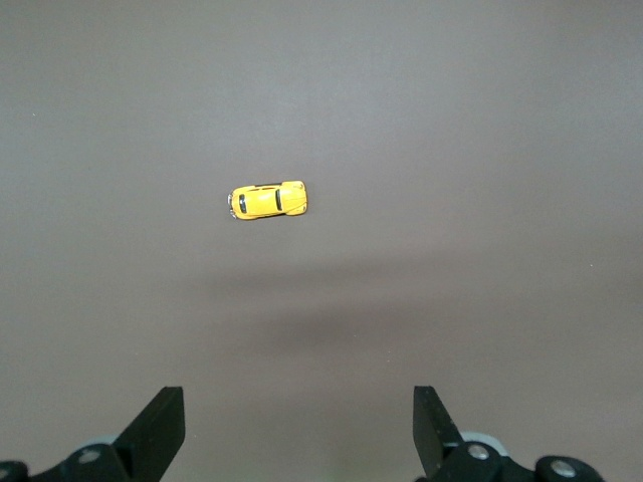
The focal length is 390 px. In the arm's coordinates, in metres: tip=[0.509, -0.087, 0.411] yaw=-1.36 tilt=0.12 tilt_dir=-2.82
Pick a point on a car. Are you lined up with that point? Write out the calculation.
Car: pixel (255, 201)
Where the gripper would land: (313, 229)
Offset right in the picture ≈ -0.078 m
Offset up in the picture ≈ 0.045 m
Picture right, in the arm's axes = (cos(yaw), sin(yaw)) = (cos(-1.36), sin(-1.36)) = (0.209, -0.978)
Picture up, in the arm's axes = (-sin(yaw), cos(yaw)) = (0.978, 0.209)
Move = offset right · picture right + offset up · picture up = -0.078 · (0.209, -0.978) + 0.045 · (0.978, 0.209) = (0.028, 0.086) m
New position = tip + move = (0.509, -0.087) + (0.028, 0.086) = (0.537, -0.001) m
Length of the move = √(0.028² + 0.086²) = 0.090 m
Lined up (within 0.02 m)? 0.090 ≥ 0.02, so no
